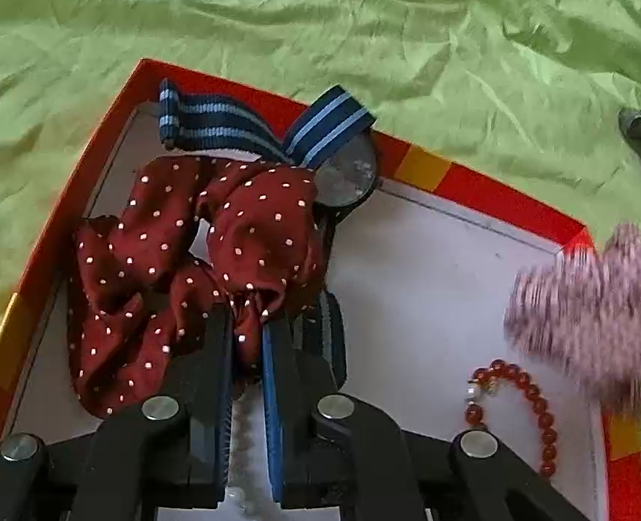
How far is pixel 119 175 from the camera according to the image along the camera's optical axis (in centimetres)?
16.1

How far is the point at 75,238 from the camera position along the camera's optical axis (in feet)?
0.400

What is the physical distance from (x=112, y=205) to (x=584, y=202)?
0.317 m

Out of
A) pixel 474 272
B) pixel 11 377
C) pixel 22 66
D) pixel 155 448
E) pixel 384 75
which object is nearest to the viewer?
pixel 155 448

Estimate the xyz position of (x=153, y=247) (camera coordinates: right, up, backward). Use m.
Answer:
(-0.045, 0.003, -0.119)

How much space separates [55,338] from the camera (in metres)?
0.123

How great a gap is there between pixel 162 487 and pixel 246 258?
0.064m

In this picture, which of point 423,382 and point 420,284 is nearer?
point 423,382

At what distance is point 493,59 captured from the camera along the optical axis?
0.373m

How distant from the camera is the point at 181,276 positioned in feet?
0.384

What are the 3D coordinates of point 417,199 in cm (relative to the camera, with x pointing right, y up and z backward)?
(4.9, 2.9, -22.4)

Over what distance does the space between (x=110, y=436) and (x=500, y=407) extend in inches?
6.45

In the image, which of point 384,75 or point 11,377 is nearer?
point 11,377

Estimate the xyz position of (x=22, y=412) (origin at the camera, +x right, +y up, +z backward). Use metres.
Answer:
(-0.084, -0.048, -0.109)

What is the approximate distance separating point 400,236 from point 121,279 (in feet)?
0.423

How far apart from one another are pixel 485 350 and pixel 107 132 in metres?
0.180

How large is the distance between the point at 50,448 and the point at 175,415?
2.5cm

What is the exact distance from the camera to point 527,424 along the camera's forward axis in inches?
7.24

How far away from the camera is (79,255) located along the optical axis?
0.389 ft

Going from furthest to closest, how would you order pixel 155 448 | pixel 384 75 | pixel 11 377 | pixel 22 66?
pixel 384 75 > pixel 22 66 > pixel 11 377 > pixel 155 448

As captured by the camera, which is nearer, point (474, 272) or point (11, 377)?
point (11, 377)

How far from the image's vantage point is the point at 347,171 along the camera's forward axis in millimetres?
186

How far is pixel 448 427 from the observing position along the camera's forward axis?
167 millimetres
